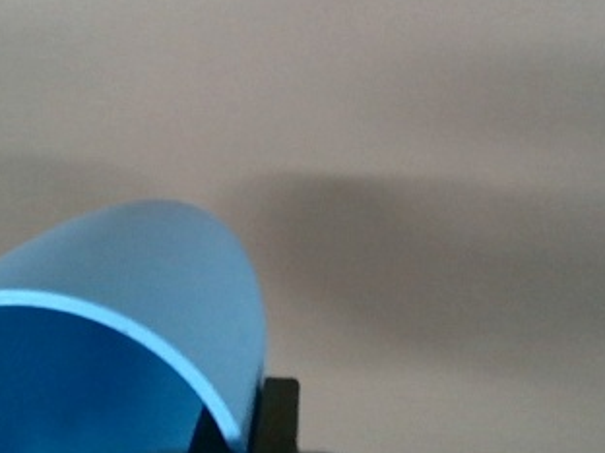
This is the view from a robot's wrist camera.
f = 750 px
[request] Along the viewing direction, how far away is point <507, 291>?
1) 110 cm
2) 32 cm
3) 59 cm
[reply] 2)
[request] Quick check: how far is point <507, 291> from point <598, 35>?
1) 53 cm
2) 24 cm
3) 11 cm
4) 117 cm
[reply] 3)
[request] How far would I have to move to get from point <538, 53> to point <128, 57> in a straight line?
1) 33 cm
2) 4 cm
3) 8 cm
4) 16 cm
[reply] 4)
